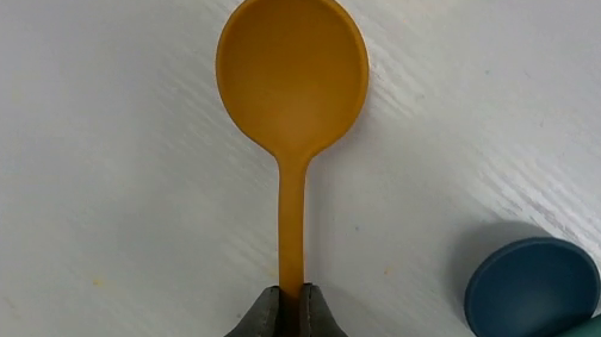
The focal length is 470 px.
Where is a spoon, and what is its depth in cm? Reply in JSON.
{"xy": [537, 288], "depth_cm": 14.0}
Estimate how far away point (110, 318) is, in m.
0.176
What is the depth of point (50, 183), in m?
0.169
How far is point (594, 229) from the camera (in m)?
0.148
